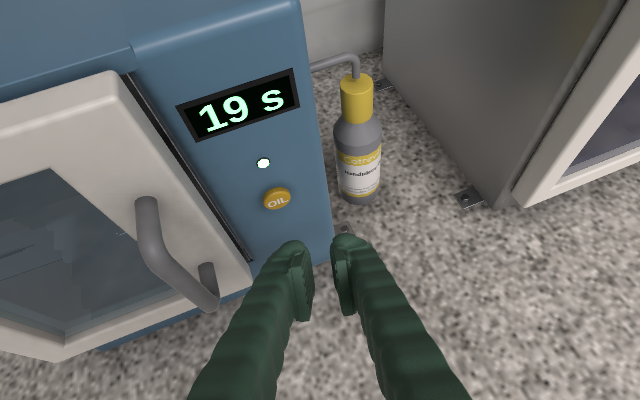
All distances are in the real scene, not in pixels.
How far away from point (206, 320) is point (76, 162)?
273mm

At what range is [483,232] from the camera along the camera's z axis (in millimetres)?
414

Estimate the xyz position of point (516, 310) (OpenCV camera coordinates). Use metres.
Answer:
(0.201, 0.113, 0.363)

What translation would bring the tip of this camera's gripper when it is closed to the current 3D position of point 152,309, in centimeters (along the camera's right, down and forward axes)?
(-14.4, 4.8, 7.3)

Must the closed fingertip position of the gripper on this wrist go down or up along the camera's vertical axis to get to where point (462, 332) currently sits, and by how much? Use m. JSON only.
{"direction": "down", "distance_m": 0.088}

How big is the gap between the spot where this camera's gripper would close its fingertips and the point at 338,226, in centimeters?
20.7

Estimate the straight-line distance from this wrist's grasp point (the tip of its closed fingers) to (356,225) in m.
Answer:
0.21

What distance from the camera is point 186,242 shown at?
0.24m

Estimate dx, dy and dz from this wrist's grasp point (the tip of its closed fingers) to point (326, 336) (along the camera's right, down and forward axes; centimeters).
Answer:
(0.5, 9.7, 13.9)

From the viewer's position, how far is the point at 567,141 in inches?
11.56

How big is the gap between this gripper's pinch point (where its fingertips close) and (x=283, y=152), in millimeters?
83

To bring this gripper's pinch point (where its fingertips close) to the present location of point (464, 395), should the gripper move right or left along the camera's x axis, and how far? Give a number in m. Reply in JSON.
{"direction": "right", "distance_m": 0.033}

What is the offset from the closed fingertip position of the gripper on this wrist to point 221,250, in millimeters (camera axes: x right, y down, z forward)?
(-75, -8, 35)

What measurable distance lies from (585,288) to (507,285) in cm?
7.6

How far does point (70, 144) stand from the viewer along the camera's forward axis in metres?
0.15

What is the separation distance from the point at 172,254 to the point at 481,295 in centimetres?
30.8

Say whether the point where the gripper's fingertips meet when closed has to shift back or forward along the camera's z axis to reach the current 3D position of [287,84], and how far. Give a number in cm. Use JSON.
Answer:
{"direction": "back", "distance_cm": 2.8}

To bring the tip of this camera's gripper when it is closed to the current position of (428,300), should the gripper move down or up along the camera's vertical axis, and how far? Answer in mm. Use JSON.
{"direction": "down", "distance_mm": 62}

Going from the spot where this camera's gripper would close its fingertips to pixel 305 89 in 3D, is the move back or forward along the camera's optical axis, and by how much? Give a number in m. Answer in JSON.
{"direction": "back", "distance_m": 0.019}

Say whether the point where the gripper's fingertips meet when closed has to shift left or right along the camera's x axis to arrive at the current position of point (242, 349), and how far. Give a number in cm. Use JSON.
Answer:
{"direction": "left", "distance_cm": 2.8}
